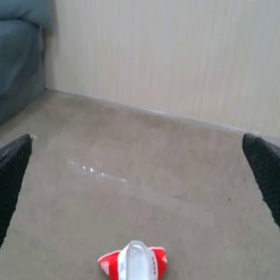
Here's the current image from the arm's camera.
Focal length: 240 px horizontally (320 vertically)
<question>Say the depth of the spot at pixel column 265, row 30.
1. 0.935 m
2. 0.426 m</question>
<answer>1</answer>
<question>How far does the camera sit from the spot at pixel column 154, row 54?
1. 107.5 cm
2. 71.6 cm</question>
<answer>1</answer>
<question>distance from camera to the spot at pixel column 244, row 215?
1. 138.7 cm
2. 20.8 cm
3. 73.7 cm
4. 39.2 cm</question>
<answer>3</answer>
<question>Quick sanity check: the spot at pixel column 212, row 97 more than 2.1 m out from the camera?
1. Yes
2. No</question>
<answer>2</answer>
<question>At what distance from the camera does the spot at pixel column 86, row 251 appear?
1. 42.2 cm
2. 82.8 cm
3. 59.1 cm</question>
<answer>3</answer>
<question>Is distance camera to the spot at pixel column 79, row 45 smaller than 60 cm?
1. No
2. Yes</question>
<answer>1</answer>
